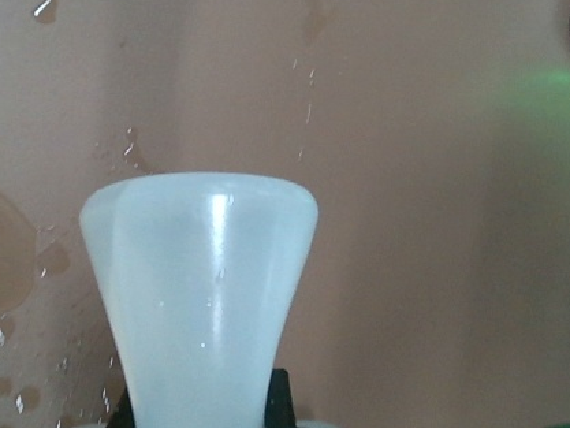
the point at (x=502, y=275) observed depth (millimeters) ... 579
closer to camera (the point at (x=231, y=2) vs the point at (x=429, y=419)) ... point at (x=231, y=2)
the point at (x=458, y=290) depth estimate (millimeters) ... 545
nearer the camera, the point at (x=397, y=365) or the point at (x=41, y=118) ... point at (x=41, y=118)
